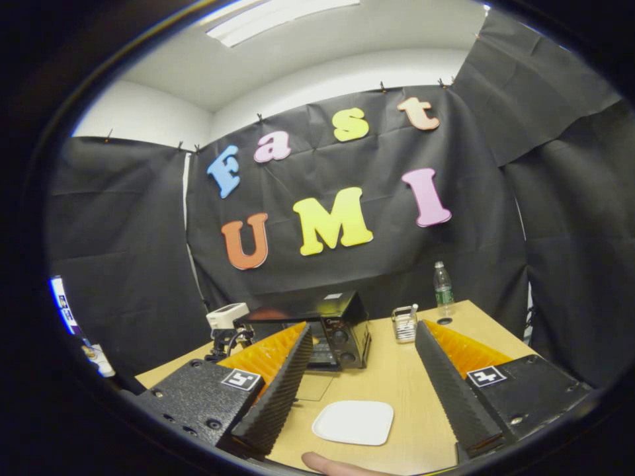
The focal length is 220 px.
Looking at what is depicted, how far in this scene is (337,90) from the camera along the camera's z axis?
1.144 m

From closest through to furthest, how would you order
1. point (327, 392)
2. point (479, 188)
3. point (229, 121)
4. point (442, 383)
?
point (442, 383) < point (327, 392) < point (479, 188) < point (229, 121)

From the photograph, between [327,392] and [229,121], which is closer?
[327,392]

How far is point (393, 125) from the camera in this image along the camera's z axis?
92.6 cm

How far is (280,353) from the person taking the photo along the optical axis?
4.14 inches

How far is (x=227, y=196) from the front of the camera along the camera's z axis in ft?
3.866

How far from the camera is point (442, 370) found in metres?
0.073

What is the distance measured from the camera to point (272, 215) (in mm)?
1087

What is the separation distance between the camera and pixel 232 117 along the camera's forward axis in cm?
156.8

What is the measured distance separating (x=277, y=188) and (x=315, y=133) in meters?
0.408

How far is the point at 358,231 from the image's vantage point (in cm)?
94.9

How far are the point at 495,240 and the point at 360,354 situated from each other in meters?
0.795

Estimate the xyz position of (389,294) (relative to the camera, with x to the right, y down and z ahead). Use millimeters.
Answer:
(311, 284, 862)

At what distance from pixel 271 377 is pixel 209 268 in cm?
124.2

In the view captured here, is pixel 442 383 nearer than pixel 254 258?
Yes

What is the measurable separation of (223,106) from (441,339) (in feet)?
8.998

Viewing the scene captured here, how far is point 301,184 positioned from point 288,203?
0.430 feet

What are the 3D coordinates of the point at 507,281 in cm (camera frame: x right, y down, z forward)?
(84.0, 22.6, 65.0)

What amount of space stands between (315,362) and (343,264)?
0.548 m

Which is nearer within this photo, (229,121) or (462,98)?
(462,98)

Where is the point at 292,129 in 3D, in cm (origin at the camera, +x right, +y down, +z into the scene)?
(-18.0, -72.2, 110.7)

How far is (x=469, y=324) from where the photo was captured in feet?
1.498

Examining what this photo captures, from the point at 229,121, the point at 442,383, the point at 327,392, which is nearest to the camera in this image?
the point at 442,383
